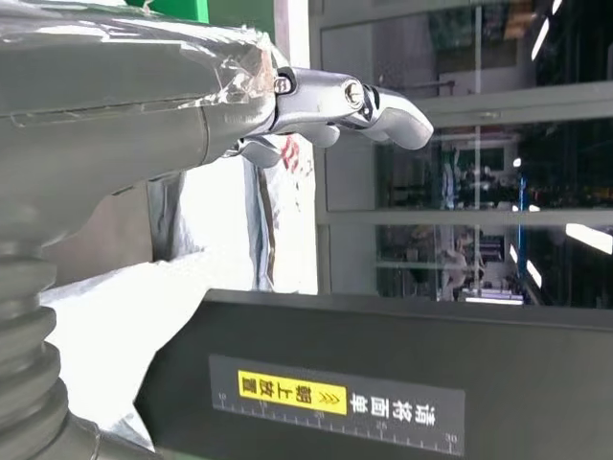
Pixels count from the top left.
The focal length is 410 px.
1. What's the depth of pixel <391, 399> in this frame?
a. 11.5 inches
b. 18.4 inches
a.
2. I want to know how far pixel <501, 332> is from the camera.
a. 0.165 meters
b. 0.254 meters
b.
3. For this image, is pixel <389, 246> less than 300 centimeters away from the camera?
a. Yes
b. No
b.
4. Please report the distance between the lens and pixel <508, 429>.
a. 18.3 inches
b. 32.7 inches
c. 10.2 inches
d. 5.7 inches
c.
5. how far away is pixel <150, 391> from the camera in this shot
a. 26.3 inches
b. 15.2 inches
b.
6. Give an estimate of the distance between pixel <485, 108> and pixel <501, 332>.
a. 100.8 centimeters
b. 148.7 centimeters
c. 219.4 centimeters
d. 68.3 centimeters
c.
